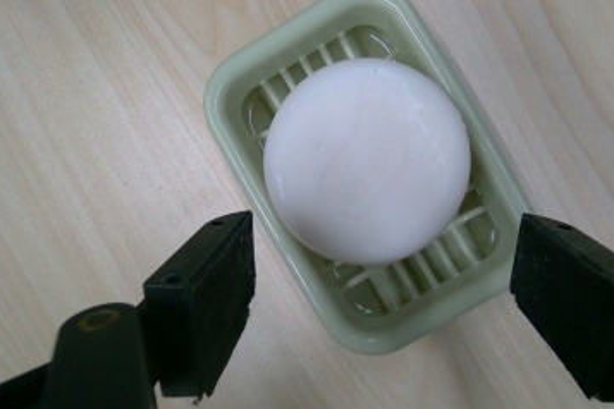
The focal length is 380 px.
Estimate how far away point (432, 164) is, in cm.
11.1
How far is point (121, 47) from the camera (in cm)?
17.0
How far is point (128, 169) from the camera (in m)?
0.17
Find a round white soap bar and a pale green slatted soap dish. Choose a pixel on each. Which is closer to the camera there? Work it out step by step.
Round white soap bar: pixel (367, 157), depth: about 11.1 cm
Pale green slatted soap dish: pixel (380, 306), depth: about 15.5 cm
Comparison: 11.1 < 15.5
Closer: round white soap bar
